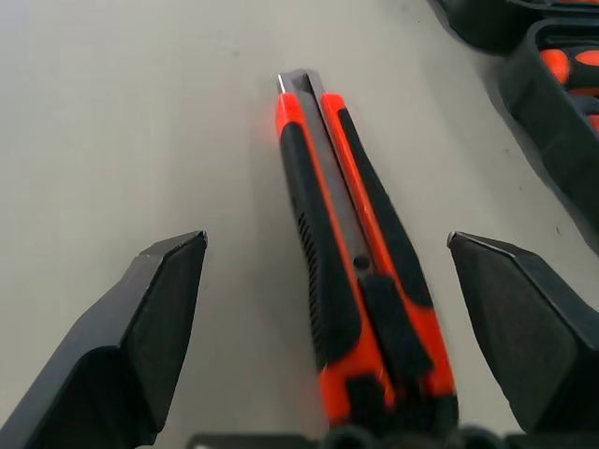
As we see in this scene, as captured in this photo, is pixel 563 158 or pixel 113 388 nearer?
pixel 113 388

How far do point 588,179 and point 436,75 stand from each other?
0.08 m

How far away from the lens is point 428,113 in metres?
0.16

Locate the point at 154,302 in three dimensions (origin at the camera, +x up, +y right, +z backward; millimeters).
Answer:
(-14, -26, -67)

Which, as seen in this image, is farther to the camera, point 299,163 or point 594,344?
point 299,163

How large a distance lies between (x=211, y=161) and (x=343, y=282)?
0.212 ft

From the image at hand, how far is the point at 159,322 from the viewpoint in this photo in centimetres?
6.9

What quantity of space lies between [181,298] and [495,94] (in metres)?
0.18

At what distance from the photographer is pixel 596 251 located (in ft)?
0.47

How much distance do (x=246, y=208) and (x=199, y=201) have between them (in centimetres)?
1.5

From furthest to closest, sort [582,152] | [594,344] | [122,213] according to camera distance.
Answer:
[582,152]
[122,213]
[594,344]

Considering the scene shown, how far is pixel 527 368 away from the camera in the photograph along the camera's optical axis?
70 mm

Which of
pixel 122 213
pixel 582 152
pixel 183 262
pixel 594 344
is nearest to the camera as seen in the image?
pixel 594 344

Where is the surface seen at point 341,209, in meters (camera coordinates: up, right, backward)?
(0.005, 0.013, -0.118)

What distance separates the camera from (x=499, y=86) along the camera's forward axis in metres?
0.18

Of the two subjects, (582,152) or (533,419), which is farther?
(582,152)

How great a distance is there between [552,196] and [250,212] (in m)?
0.13

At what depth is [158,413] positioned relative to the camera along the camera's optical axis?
0.07 metres

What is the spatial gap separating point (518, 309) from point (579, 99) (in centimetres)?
13.0

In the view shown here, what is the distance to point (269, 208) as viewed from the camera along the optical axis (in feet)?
0.42

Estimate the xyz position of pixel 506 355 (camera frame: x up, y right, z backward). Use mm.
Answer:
(-27, 43, -76)

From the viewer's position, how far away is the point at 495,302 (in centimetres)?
8.0

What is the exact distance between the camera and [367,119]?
154 mm
